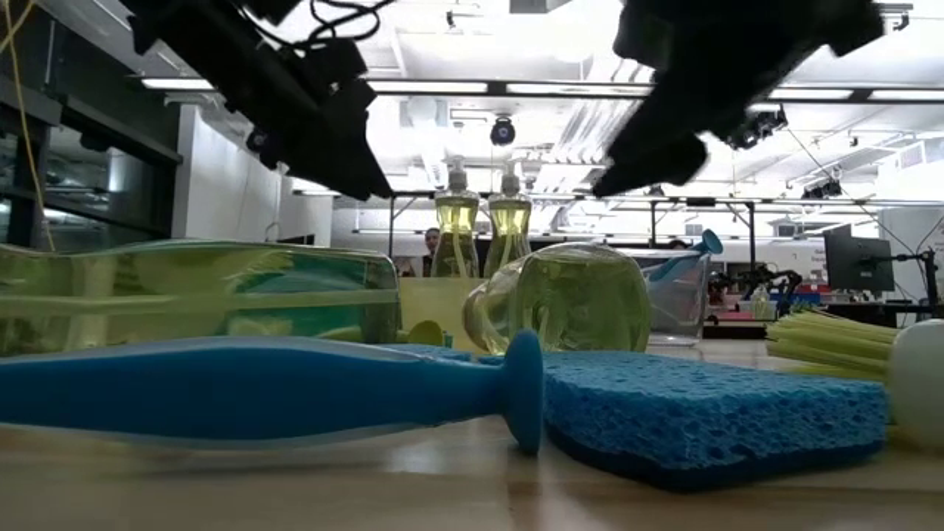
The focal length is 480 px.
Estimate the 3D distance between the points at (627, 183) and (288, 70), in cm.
28.1
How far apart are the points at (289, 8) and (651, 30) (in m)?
0.277
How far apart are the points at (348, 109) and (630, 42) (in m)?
0.208
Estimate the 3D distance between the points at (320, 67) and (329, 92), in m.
0.073
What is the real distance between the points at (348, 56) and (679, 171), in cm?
28.9
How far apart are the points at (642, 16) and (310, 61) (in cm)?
26.0
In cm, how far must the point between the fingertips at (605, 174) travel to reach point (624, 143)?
3.4
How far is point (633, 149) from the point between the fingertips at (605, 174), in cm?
3.5
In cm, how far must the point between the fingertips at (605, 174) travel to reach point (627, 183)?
3.6
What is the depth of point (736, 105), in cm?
26.5
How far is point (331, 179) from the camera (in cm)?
46.5
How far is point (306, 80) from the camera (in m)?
0.399
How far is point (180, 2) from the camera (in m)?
0.342
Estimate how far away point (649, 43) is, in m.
0.336
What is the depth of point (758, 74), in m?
0.269
